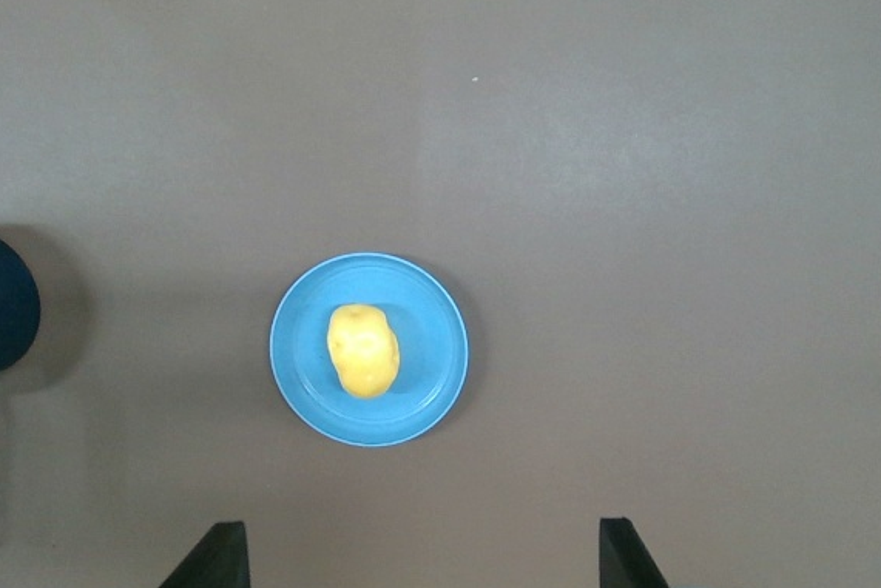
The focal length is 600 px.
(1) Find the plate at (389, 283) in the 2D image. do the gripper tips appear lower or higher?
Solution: Lower.
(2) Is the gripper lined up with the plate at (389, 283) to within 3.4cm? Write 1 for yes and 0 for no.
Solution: 0
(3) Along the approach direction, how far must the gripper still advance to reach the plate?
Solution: 44.3cm.
